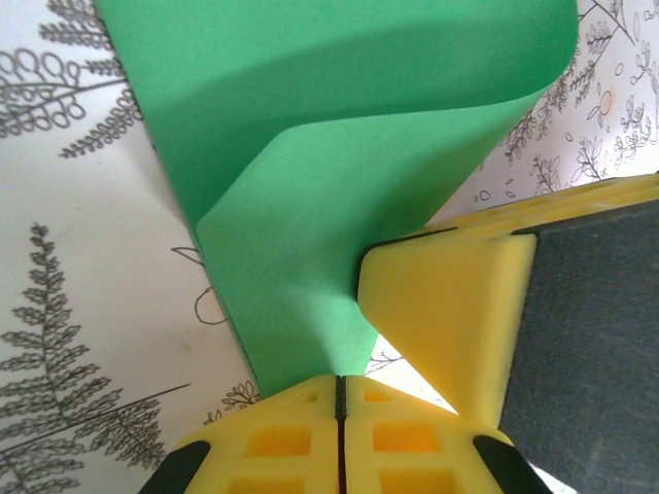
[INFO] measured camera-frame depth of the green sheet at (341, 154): 7 cm
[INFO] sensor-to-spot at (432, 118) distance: 8 cm
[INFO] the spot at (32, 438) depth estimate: 6 cm
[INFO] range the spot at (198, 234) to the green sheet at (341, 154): 3 cm
